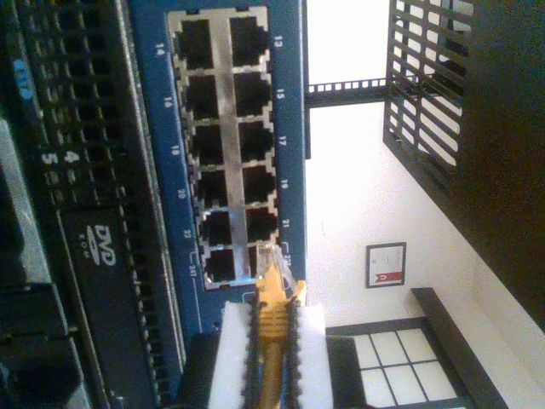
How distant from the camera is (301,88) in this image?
0.14m

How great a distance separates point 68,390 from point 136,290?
42 mm

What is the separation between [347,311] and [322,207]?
1069 mm

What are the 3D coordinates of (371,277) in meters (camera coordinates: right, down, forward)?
(0.700, 0.564, 3.914)

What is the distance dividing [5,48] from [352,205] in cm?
333.6

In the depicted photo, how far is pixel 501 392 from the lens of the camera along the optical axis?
11.060 ft

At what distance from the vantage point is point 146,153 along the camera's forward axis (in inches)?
5.43

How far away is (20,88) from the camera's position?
0.12m

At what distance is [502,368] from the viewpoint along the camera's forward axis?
3531 mm

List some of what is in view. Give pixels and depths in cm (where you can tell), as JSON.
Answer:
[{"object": "DVD drive", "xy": [102, 239], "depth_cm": 14.6}, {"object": "clear plug", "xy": [270, 262]}, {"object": "blue switch", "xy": [293, 129], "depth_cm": 14.9}, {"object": "cable", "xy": [274, 301]}]

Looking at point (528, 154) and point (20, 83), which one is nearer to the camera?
point (20, 83)

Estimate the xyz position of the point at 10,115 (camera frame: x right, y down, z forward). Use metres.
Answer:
(-0.064, -0.021, 0.125)

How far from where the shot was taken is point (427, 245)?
3.72 m

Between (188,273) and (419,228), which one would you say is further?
(419,228)

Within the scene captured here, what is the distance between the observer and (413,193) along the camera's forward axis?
3.44 m

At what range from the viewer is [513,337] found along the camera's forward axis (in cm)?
360.2

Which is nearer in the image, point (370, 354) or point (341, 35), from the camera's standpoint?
point (341, 35)

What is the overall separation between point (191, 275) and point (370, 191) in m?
3.26
